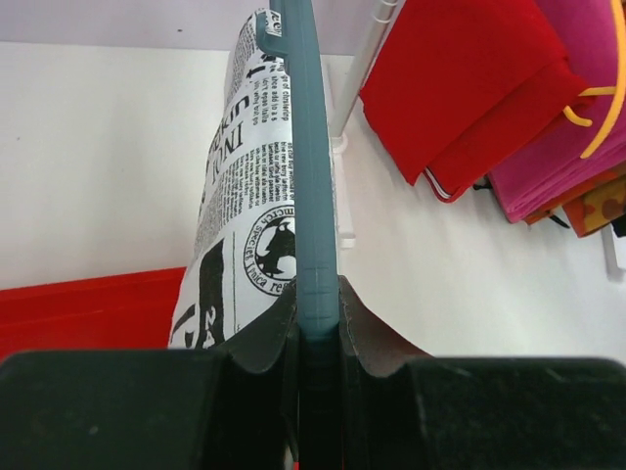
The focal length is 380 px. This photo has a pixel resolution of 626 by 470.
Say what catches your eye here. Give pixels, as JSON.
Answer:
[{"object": "teal hanger", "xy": [315, 196]}]

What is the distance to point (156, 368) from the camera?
0.03 metres

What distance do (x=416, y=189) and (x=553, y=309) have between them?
0.977ft

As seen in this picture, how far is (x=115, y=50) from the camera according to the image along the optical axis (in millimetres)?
634

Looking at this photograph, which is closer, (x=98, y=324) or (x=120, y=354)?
(x=120, y=354)

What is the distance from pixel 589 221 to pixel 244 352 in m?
0.64

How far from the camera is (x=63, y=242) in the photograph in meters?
0.50

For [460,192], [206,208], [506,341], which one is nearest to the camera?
[206,208]

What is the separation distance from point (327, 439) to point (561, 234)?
739mm

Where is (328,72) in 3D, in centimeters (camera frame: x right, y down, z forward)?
(1.9, -30.3, 71.0)

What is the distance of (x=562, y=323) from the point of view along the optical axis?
61.5 cm

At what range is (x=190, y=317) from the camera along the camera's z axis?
18.2 centimetres

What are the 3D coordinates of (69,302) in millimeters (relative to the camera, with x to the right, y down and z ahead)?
(-283, 76, 431)

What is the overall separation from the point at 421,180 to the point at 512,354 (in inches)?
12.30

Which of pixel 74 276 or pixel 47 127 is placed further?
pixel 47 127

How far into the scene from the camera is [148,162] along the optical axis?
0.57 m

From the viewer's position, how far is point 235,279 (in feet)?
0.56

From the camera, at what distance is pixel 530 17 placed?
1.271ft
